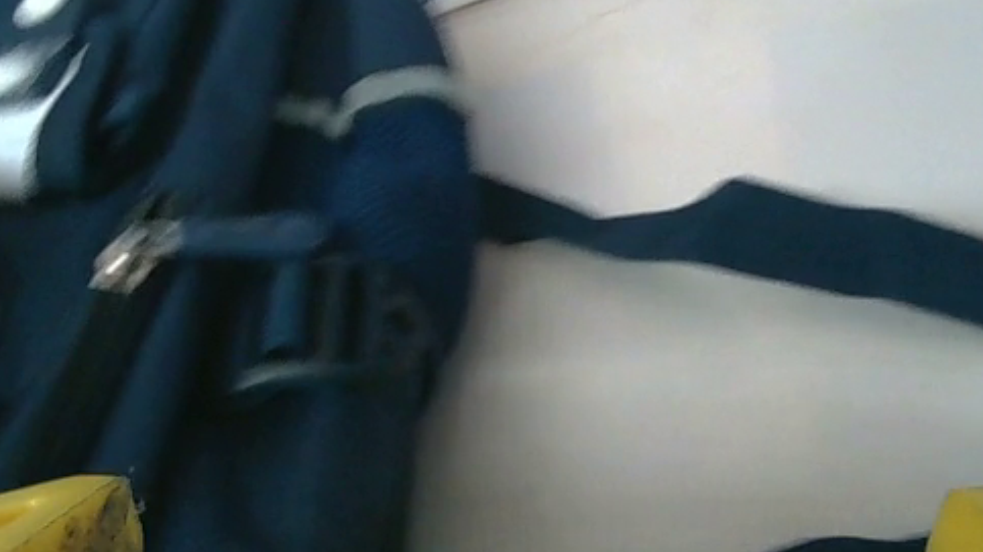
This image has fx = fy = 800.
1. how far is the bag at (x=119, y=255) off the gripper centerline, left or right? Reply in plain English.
Around 8.0 cm to the left.
